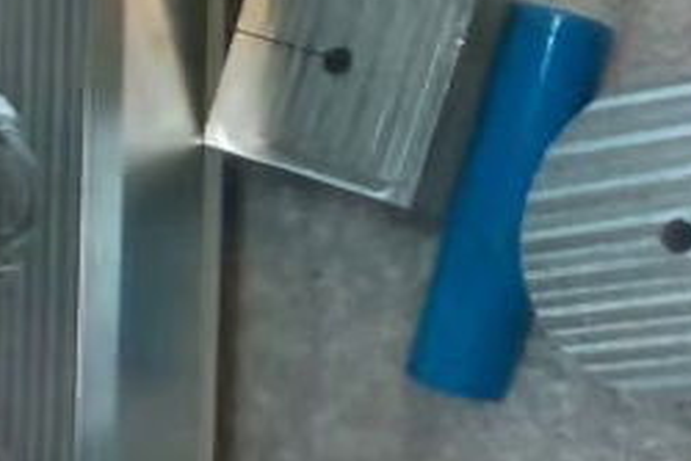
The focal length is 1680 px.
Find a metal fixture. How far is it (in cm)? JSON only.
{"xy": [689, 238], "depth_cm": 25.0}
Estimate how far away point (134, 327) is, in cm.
26.6
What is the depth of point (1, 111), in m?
0.26
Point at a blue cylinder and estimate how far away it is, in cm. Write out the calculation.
Position in the image: (548, 62)
Opposite edges: (452, 394), (563, 12)
Size in pixels = √((563 − 452)² + (394 − 12)²) = 398 px
Physical size ≈ 6.4 cm
Depth = focal length × physical size ÷ size in pixels = 1680 × 6.4 ÷ 398 = 27.0 cm
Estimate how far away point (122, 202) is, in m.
0.26
